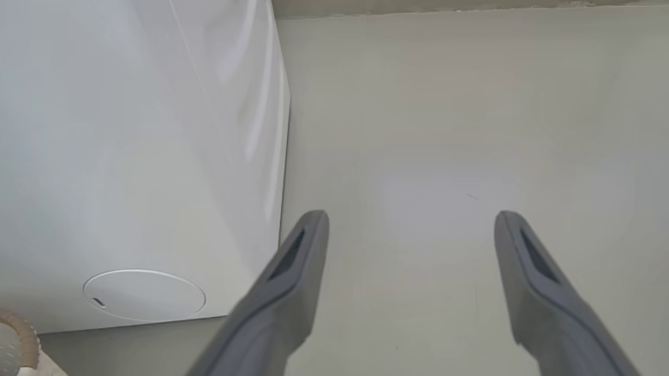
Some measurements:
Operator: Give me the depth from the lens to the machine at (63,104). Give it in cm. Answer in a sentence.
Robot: From where the picture was taken, the machine at (63,104) is about 25.8 centimeters away.
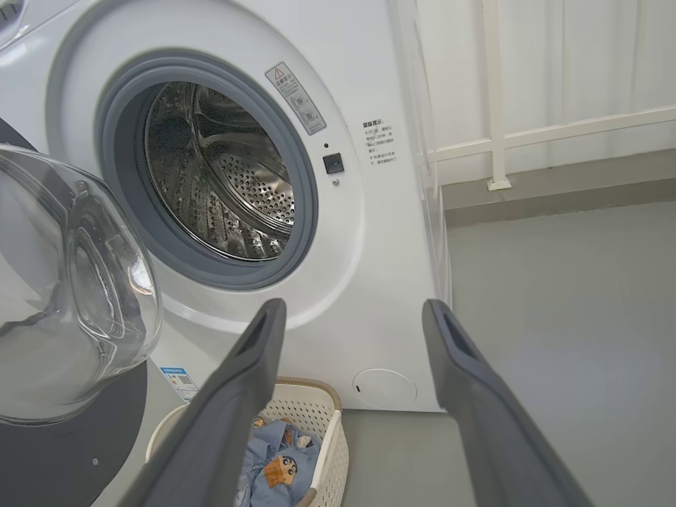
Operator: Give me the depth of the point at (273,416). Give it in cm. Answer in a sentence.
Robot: From where the picture was taken, the point at (273,416) is about 60.4 centimeters away.
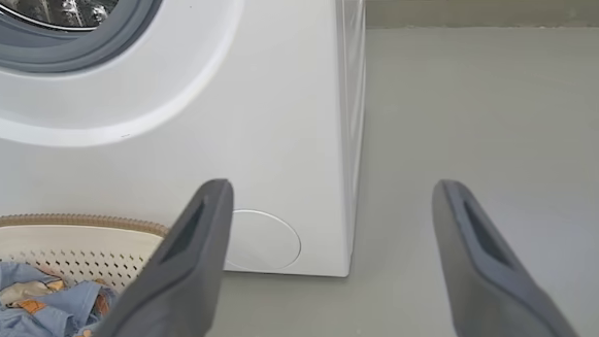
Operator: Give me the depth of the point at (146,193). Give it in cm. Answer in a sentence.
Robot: From where the picture was taken, the point at (146,193) is about 54.9 centimeters away.
